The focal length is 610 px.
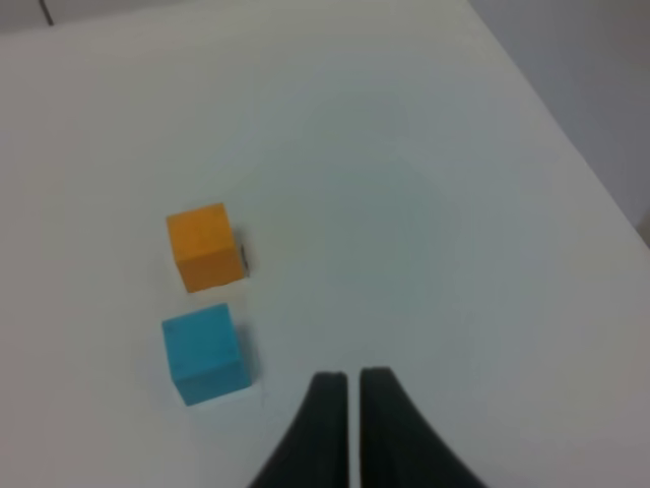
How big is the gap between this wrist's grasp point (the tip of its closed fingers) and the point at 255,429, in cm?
26.1

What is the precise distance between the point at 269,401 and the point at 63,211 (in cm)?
23.2

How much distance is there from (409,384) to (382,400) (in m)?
0.29

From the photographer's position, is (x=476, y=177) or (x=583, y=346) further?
(x=476, y=177)

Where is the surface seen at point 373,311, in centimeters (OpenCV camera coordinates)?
(3.4, 4.3, 41.2)

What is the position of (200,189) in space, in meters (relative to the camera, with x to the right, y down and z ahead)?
(-0.098, -0.047, 0.489)

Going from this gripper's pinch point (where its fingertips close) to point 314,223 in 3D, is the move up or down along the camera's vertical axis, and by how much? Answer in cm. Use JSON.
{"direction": "up", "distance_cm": 4.9}

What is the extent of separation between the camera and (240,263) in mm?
417

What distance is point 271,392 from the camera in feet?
1.24

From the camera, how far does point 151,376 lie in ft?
1.28

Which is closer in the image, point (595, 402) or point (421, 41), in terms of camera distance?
point (595, 402)

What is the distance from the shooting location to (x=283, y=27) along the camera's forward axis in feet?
2.04

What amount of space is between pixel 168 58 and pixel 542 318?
1.384 feet

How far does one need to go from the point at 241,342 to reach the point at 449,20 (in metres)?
0.40

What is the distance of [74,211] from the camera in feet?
1.57

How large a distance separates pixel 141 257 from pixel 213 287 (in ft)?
0.21

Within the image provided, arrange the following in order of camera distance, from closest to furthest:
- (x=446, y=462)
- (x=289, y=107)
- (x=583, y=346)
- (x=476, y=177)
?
1. (x=446, y=462)
2. (x=583, y=346)
3. (x=476, y=177)
4. (x=289, y=107)

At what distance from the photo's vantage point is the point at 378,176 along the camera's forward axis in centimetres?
48.9

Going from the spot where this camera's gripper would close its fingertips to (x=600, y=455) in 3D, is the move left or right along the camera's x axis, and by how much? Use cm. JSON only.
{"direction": "right", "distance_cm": 15.1}

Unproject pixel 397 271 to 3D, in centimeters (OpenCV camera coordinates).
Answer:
(5.3, 1.7, 43.1)

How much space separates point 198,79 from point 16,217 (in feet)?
0.67

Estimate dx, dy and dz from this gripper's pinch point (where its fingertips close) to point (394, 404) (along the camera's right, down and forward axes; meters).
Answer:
(0.007, -0.005, -0.020)

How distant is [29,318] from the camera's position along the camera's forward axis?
1.381 ft

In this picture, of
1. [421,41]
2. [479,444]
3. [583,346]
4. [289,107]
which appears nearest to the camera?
[479,444]

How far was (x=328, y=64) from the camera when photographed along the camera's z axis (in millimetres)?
583

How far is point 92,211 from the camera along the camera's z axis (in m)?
0.48

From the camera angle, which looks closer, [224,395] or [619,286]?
[224,395]
